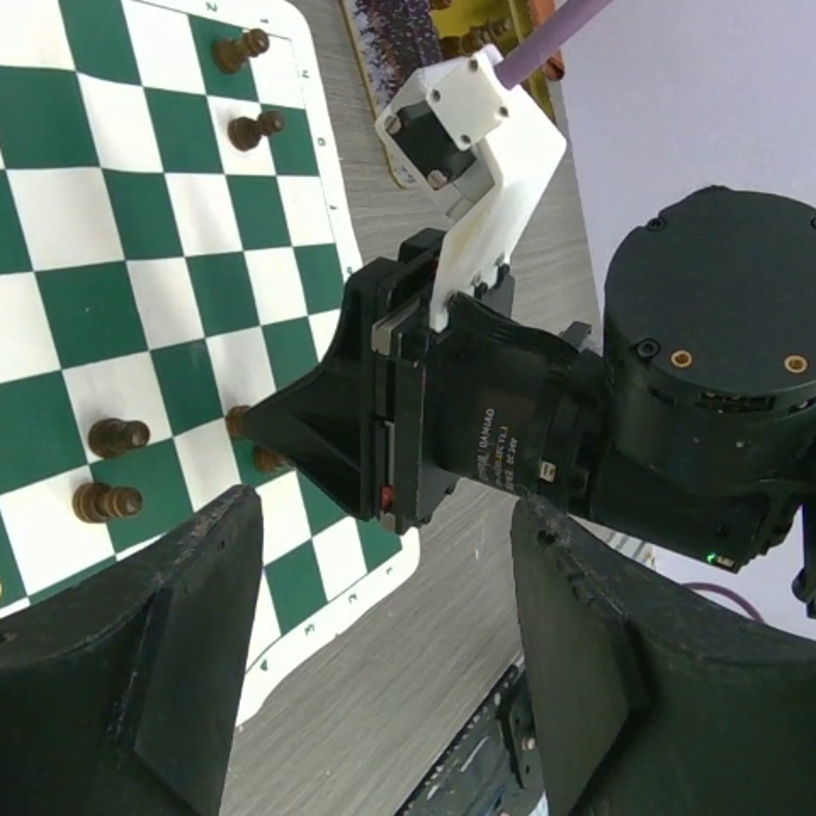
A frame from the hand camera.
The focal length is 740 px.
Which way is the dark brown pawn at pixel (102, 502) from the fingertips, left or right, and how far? Centering the tool tip on the dark brown pawn at pixel (102, 502) calls for a sideways translation of 10.5 cm left.
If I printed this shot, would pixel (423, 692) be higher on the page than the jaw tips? No.
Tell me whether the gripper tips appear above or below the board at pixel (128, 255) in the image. The gripper tips appear below the board at pixel (128, 255) in the image.
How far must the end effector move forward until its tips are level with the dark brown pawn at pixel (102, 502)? The forward offset of the dark brown pawn at pixel (102, 502) from the gripper's fingertips along the approach axis is 6.5 cm.
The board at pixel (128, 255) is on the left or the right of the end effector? For alignment with the board at pixel (128, 255), the direction of travel is left.
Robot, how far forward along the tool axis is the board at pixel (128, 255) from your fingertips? In the gripper's forward direction, the gap from the tips to the board at pixel (128, 255) measures 16.0 cm.
